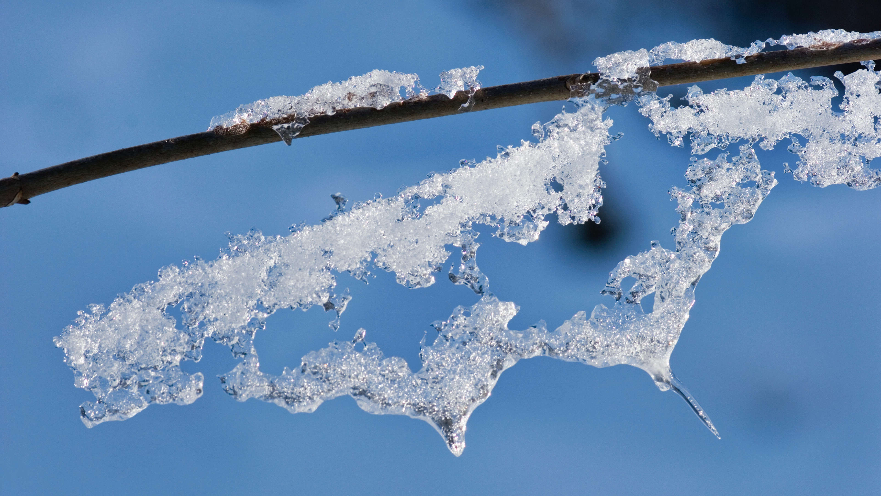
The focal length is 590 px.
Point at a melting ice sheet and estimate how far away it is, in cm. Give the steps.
Position in the image: (340, 100)
Edges: (208, 126), (483, 68)
Span in pixels = √((483 − 208)² + (126 − 68)²) = 281 px
Physical span ≈ 4.4 cm
Depth = focal length × physical span / span in pixels = 590 × 4.4 / 281 = 9.2 cm
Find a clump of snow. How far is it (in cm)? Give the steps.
Position in the image: (499, 344)
Edges: (239, 397), (776, 181)
Span in pixels = √((776 − 239)² + (397 − 181)²) = 579 px
Physical span ≈ 11.2 cm
Depth = focal length × physical span / span in pixels = 590 × 11.2 / 579 = 11.4 cm
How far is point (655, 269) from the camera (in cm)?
11.9
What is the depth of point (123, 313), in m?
0.103
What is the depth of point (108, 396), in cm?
10.0
